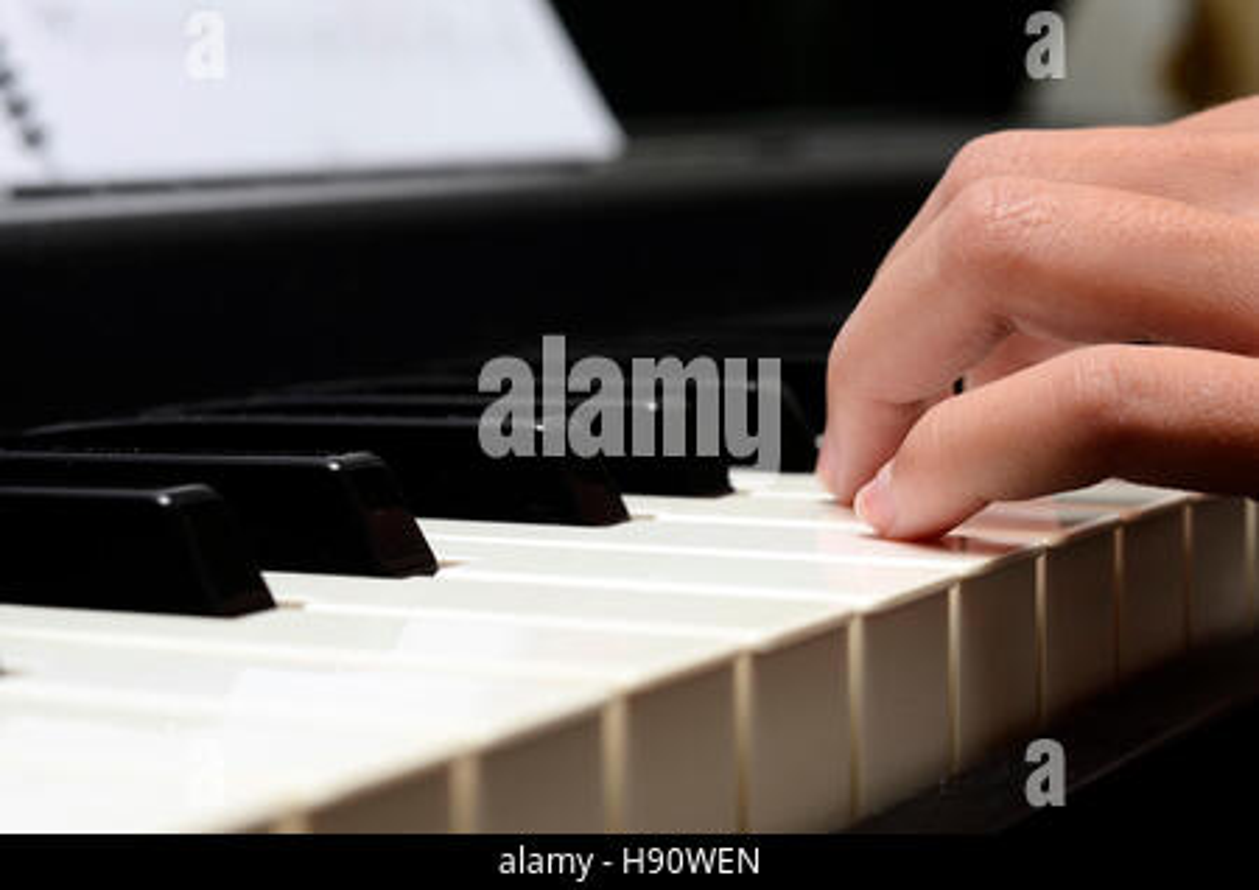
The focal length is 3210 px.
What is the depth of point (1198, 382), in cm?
38.1
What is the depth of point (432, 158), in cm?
54.1
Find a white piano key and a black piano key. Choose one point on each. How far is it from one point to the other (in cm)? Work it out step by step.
White piano key: at (826, 549), depth ≈ 38.1 cm
Black piano key: at (401, 443), depth ≈ 41.1 cm
Gap across the image ≈ 5.4 cm
Depth gap = 41.1 - 38.1 = 3.0 cm
Total distance = √(gap across the image² + depth gap²) = √(5.4² + 3.0²) = 6.2 cm
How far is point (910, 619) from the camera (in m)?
0.35
